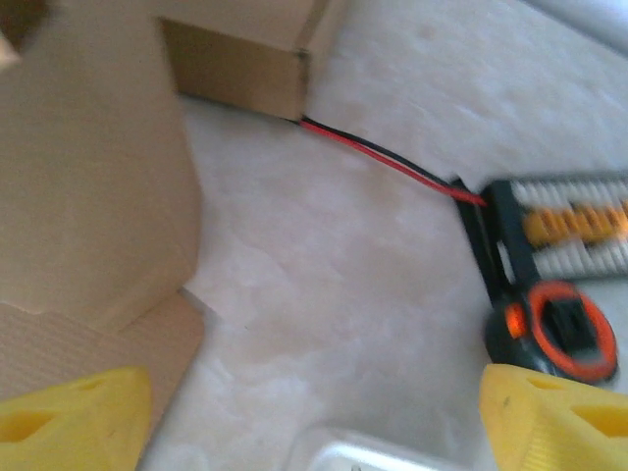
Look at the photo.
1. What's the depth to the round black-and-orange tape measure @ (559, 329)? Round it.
18 cm
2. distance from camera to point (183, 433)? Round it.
18 cm
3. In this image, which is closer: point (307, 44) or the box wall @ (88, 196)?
the box wall @ (88, 196)
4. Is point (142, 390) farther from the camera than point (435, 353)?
no
